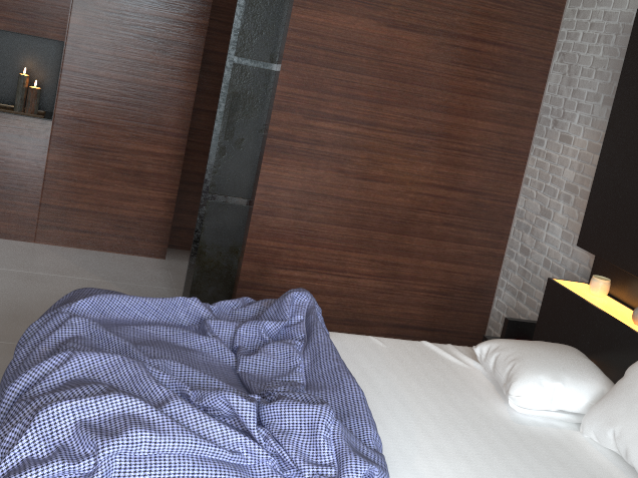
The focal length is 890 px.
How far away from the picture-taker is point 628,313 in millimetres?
3790

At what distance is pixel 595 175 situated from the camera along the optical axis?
407 centimetres

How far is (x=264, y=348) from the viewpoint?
3.06m

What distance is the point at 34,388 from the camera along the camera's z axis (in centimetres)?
247

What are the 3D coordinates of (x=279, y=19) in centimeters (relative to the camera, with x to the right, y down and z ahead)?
(-21, -114, 454)

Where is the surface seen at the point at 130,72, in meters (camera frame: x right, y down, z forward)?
(-1.19, -1.05, 5.52)

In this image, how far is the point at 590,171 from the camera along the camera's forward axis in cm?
443

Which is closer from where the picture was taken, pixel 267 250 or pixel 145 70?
pixel 267 250

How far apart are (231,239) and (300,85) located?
913mm

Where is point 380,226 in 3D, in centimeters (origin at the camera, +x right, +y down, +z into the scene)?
(34, -7, 490)

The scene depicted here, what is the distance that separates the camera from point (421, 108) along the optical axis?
15.7ft

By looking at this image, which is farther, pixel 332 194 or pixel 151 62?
pixel 151 62

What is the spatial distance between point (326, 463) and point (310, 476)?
6 cm

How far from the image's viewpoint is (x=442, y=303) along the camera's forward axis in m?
5.13

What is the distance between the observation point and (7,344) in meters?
4.07

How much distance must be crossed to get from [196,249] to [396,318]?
3.97 ft

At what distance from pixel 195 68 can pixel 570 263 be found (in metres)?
2.64

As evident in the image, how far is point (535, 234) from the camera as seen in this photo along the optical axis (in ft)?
15.9

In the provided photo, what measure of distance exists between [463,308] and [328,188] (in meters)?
1.11

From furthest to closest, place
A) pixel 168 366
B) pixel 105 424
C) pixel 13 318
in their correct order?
pixel 13 318 > pixel 168 366 > pixel 105 424

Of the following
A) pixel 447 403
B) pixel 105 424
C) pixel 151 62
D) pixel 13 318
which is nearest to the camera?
pixel 105 424

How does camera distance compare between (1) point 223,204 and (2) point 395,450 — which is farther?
(1) point 223,204

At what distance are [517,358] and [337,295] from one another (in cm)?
163
